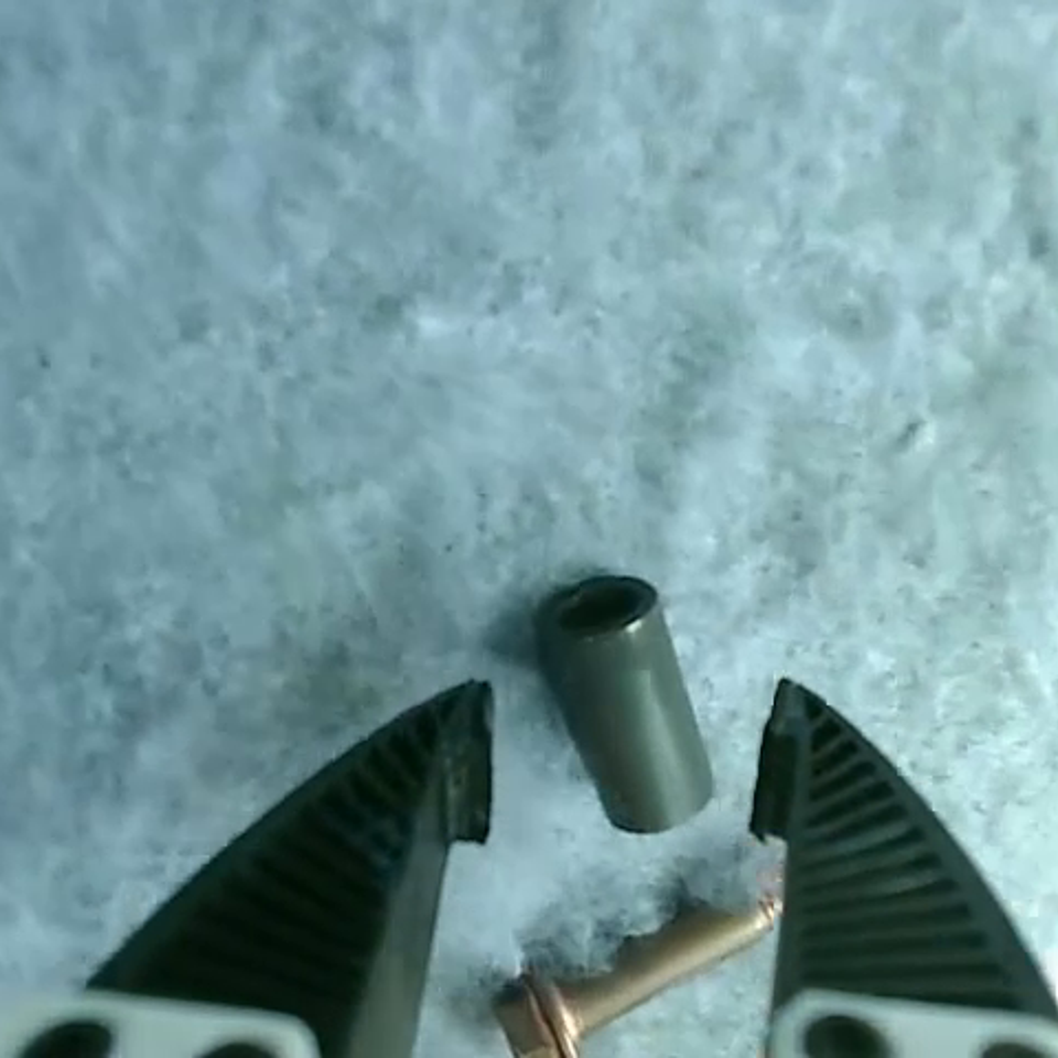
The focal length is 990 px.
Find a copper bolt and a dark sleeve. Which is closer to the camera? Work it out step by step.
Copper bolt: pixel (638, 975), depth ≈ 16.1 cm
Dark sleeve: pixel (624, 702), depth ≈ 13.8 cm
Compare the depths: 13.8 < 16.1
Closer to the camera: dark sleeve
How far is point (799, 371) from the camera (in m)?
0.146
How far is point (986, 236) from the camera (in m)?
0.149
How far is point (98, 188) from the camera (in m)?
0.112
